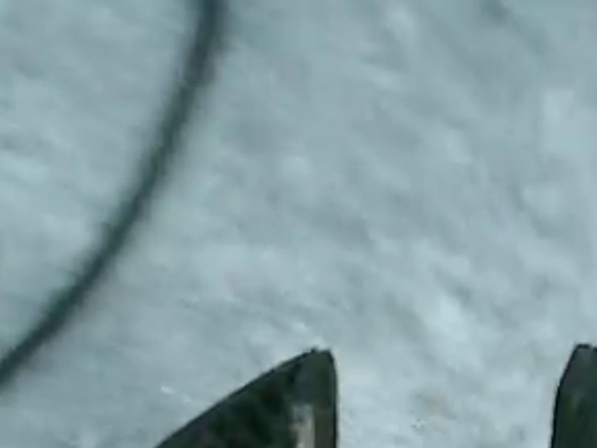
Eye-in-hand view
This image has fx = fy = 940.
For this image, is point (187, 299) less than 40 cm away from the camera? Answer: yes
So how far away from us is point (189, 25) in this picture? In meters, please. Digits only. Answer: 0.148
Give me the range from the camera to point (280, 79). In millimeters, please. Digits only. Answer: 150
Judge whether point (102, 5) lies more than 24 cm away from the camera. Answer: no
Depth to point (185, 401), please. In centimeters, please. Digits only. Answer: 19.0
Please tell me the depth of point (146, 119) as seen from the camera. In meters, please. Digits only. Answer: 0.158
